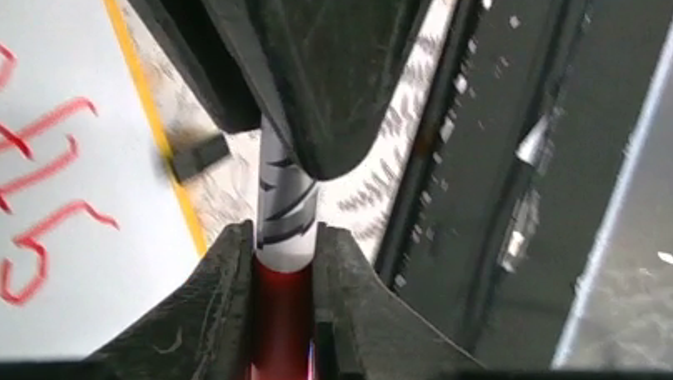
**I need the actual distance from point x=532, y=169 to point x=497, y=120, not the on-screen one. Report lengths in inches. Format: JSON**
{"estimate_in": 1.5}

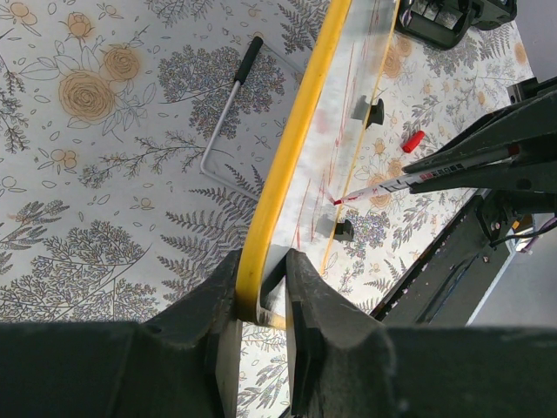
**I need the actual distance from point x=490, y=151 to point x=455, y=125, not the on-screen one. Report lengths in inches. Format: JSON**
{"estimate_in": 13.8}

